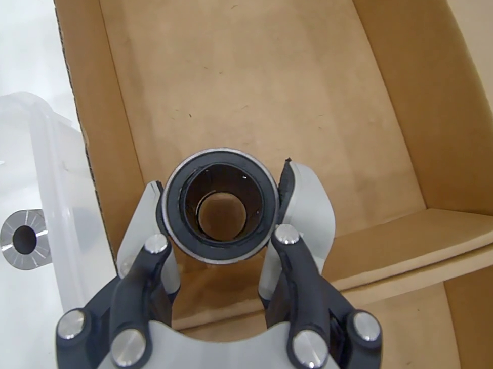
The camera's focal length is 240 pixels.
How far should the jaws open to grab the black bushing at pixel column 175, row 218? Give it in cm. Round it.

Around 5 centimetres

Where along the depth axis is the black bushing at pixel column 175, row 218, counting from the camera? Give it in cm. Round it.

Around 11 centimetres

